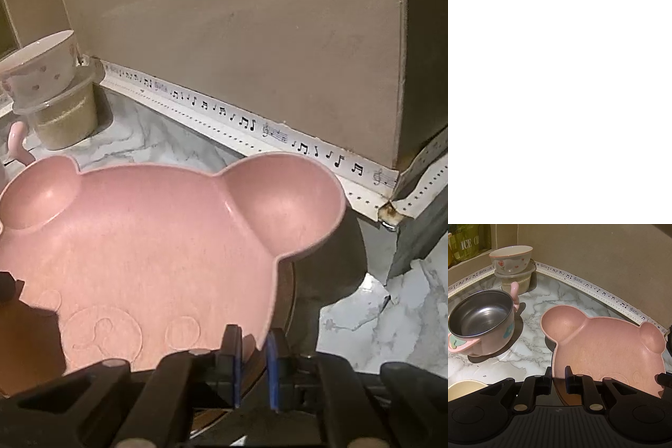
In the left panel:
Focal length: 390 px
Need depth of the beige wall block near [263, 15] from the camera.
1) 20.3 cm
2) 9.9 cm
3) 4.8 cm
1) 20.3 cm

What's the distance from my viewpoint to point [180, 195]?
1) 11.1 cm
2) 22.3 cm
2) 22.3 cm

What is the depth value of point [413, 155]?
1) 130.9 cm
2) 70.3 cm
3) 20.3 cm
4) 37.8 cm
3) 20.3 cm

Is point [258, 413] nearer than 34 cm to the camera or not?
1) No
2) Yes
2) Yes

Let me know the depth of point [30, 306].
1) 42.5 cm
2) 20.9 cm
2) 20.9 cm

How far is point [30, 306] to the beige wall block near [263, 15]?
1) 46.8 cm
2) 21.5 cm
2) 21.5 cm

